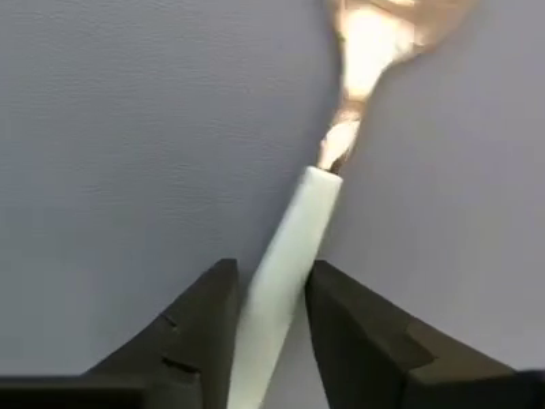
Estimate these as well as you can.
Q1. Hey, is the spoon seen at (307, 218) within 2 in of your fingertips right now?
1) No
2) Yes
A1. 2) Yes

